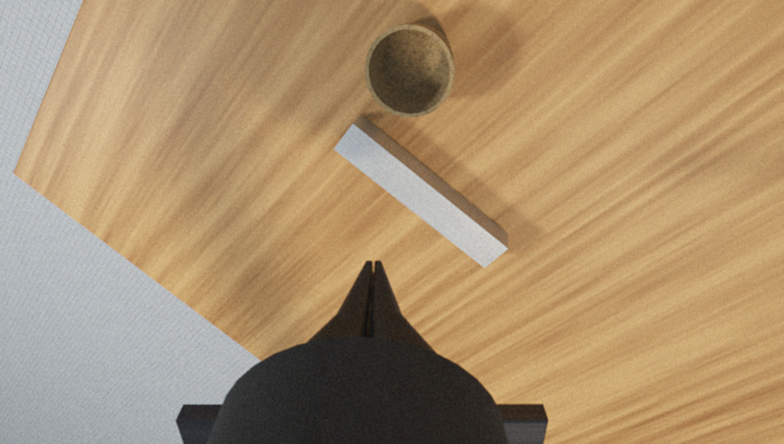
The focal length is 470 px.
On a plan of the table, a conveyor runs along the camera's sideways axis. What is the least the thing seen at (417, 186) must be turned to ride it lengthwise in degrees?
~37 deg
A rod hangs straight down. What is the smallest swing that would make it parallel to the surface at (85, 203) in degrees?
~90 deg
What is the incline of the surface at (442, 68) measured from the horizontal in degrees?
~0 deg
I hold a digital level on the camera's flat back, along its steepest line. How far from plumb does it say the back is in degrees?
~57 deg
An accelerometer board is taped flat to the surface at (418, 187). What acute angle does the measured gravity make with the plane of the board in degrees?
~90 deg
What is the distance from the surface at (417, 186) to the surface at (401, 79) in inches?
~2 inches
